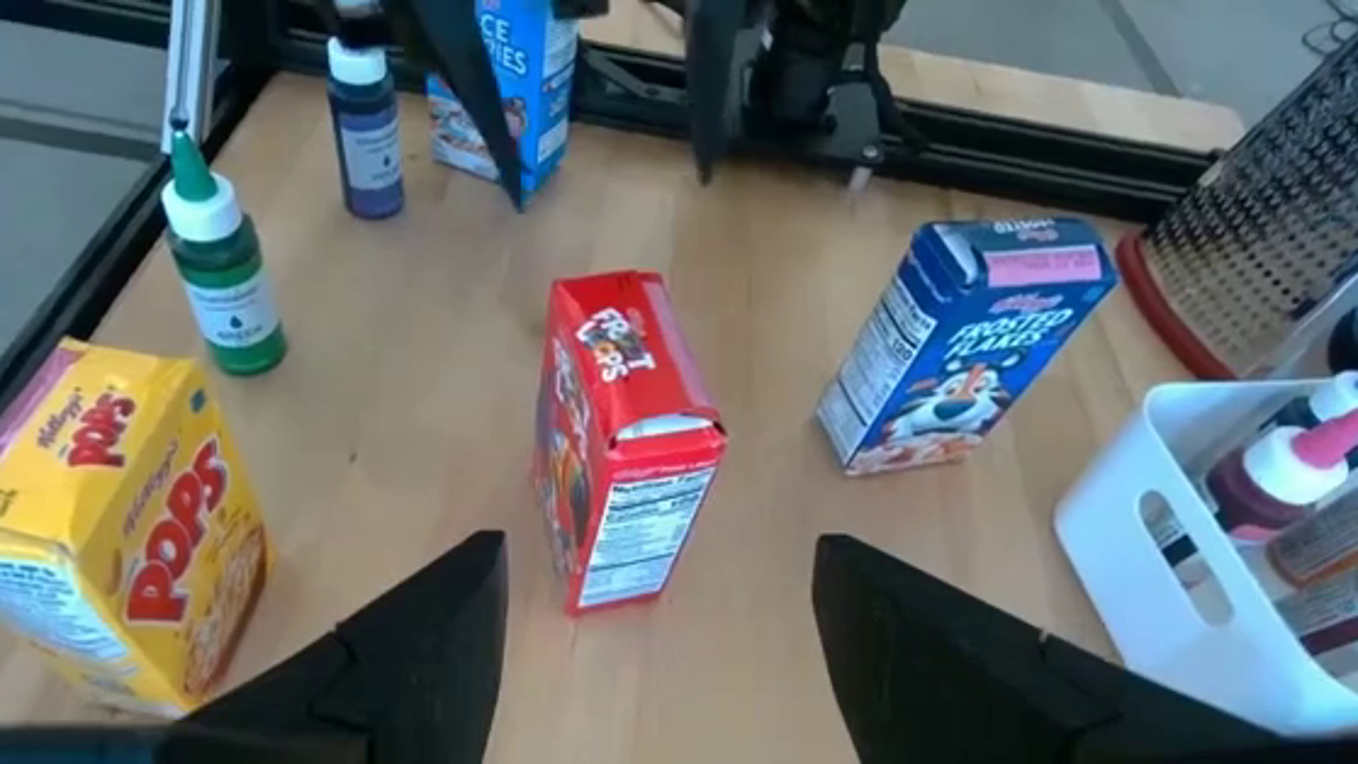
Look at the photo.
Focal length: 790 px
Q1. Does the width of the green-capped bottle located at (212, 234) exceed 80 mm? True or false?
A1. false

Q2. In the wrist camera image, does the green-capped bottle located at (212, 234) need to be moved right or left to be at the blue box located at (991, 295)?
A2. right

